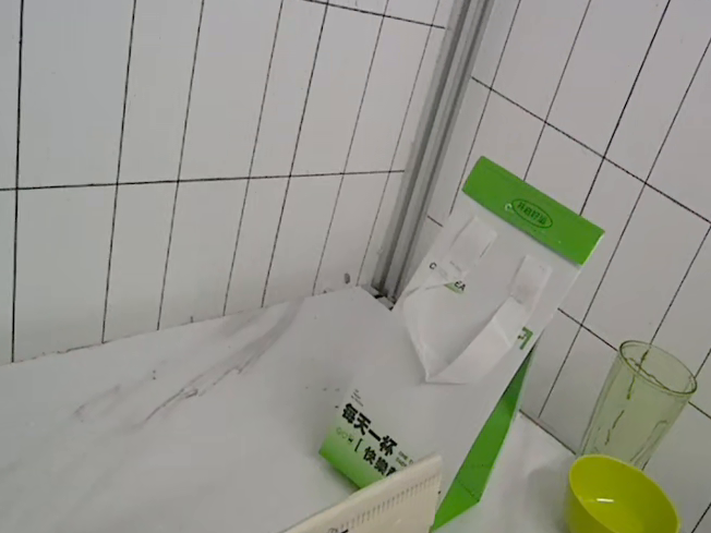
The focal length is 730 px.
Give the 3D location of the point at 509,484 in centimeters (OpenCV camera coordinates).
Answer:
(15.2, 19.9, 68.1)

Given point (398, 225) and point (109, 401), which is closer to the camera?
point (109, 401)

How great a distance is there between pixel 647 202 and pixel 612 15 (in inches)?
6.96

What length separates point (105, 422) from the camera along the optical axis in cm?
60.9

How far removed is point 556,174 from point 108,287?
471 mm

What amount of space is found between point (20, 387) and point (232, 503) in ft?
0.624

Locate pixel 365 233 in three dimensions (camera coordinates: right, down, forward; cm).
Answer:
(2.1, -3.3, 94.3)

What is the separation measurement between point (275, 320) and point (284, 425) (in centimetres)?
16.6

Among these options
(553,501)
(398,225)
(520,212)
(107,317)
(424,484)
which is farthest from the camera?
(398,225)

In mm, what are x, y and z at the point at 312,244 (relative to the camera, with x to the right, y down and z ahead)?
(-42, -19, 881)

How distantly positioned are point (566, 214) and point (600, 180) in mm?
262

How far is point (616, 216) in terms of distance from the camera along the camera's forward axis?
774 millimetres

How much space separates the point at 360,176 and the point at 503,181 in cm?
32.3

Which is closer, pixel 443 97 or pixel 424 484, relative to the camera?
pixel 424 484

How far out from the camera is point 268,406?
2.234 feet

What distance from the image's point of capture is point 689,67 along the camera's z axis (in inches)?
27.87

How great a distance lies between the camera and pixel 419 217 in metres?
0.957

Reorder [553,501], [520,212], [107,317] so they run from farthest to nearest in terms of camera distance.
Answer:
[107,317]
[553,501]
[520,212]

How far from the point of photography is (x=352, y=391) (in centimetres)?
60.9

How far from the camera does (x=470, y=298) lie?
0.573m

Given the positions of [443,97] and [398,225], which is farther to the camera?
[398,225]

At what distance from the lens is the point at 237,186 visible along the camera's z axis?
763 millimetres

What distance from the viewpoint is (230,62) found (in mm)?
694
